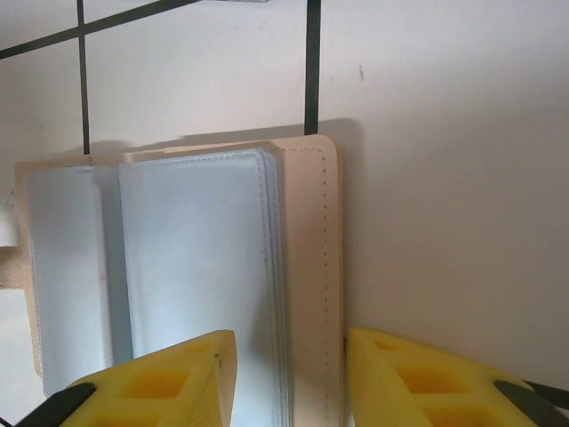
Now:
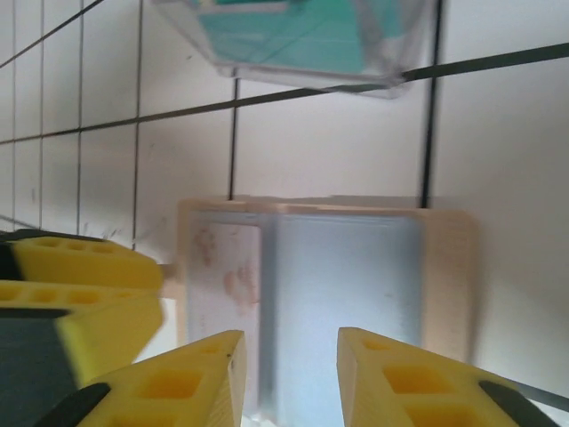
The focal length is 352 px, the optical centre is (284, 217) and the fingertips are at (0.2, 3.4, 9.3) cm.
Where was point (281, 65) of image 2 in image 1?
out of view
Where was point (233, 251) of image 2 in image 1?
[74, 218]
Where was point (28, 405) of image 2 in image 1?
out of view
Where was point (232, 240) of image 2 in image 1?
[70, 204]
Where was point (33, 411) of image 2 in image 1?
out of view
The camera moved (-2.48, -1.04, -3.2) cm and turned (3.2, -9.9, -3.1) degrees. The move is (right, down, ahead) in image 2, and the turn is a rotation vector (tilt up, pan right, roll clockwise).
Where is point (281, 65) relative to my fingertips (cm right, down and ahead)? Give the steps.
Match in image 1: out of view, so can't triangulate
Depth: about 15.0 cm
Right of the camera = (x - centre x) * depth / focal length = (281 - 284) * 15.0 / 352 = -0.1 cm
Down from the camera = (y - centre y) * depth / focal length = (65 - 217) * 15.0 / 352 = -6.5 cm
Offset = (right, down, depth) - fingertips = (-0.1, -6.5, 15.0) - (0.2, 3.4, 9.3) = (-0.3, -9.9, 5.7) cm
Between the fingers? no
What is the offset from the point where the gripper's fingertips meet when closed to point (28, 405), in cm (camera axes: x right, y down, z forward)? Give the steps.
Match in image 1: out of view, so can't triangulate
Depth: about 10.9 cm
Right of the camera = (x - centre x) * depth / focal length = (28 - 284) * 10.9 / 352 = -7.9 cm
Down from the camera = (y - centre y) * depth / focal length = (405 - 217) * 10.9 / 352 = 5.8 cm
Offset = (right, down, depth) - fingertips = (-7.9, 5.8, 10.9) - (0.2, 3.4, 9.3) = (-8.1, 2.4, 1.6) cm
Between the fingers? no
